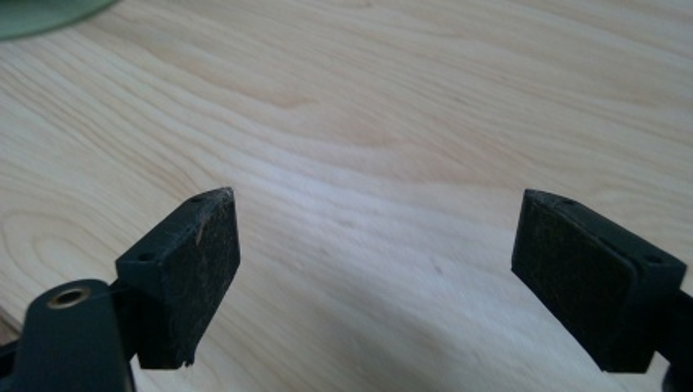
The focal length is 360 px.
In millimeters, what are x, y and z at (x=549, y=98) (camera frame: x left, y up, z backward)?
(-113, 54, -196)

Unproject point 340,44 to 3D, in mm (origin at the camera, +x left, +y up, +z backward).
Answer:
(3, 92, -217)

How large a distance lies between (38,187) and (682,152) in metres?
0.314

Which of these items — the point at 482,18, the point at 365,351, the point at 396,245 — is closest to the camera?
the point at 365,351

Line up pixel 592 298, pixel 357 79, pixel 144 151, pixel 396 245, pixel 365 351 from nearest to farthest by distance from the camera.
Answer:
1. pixel 592 298
2. pixel 365 351
3. pixel 396 245
4. pixel 144 151
5. pixel 357 79

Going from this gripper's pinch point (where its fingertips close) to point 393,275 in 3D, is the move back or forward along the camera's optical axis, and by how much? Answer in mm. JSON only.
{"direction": "forward", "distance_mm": 32}

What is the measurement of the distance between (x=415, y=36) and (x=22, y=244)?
22.9 cm

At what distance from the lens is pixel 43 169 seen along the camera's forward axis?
0.554 feet

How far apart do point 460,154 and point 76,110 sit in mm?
203

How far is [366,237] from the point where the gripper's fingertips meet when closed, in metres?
0.042

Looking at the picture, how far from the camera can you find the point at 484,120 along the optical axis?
0.187m

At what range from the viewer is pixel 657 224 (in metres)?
0.158

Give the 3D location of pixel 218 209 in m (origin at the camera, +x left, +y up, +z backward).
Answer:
(0.029, -0.003, -0.080)

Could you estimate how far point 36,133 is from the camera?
0.180 metres

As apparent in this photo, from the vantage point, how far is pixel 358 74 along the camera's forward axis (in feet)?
0.668

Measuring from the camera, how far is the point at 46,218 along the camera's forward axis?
0.511 feet

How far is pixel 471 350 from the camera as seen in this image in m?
0.131

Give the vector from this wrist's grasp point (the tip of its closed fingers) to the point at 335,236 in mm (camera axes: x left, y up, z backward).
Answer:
(13, -11, -41)

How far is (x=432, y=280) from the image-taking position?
144 millimetres

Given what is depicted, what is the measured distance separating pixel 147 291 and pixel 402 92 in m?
0.169

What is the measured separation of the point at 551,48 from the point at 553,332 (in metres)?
0.173

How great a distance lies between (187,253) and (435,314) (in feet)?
0.334

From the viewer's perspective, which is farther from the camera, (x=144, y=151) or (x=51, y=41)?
(x=51, y=41)

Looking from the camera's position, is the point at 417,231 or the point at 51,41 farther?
the point at 51,41

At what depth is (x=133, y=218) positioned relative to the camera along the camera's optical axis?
15.6 centimetres

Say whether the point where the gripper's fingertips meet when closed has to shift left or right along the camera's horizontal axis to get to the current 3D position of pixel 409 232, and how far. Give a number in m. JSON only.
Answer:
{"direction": "right", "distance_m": 0.019}

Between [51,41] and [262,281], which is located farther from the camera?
[51,41]
